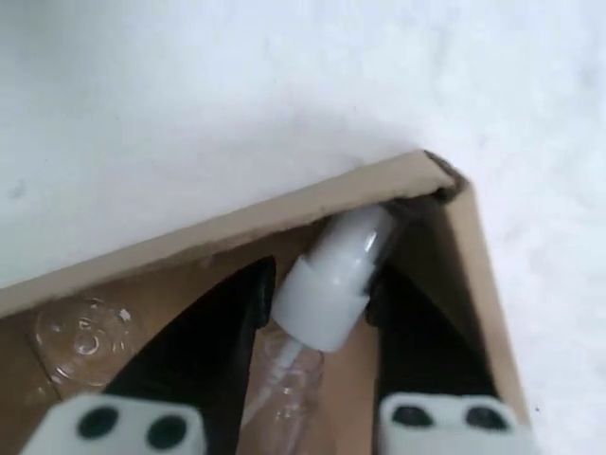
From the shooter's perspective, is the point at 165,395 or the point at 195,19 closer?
the point at 165,395

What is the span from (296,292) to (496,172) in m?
0.07

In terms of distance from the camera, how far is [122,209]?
0.14m

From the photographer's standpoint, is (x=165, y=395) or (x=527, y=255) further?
(x=527, y=255)

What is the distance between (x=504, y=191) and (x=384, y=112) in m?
0.04

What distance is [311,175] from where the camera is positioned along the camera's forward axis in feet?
0.42

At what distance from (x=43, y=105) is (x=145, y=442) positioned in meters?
0.11

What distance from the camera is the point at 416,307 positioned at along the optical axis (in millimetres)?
114

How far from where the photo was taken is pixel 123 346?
15.6cm

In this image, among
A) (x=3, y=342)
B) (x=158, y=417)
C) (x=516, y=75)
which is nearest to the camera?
(x=158, y=417)

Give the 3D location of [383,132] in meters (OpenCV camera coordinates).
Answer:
(0.020, -0.027, 0.121)

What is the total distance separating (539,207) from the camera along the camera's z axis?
11.9 centimetres

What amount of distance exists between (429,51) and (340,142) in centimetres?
3.3

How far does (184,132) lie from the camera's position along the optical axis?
0.13 m

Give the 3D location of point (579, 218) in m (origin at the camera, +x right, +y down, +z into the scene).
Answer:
(0.073, -0.003, 0.119)

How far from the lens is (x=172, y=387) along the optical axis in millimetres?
85

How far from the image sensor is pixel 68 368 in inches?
6.37
